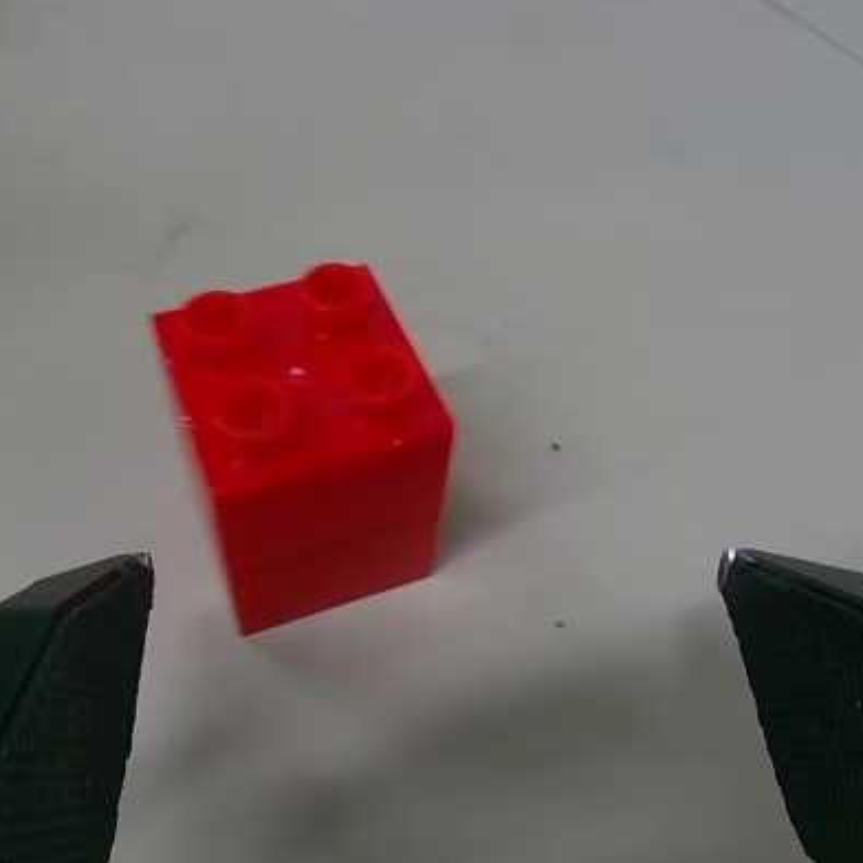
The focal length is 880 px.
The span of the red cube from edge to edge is 29 millimeters.
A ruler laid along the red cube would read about 44 millimeters.
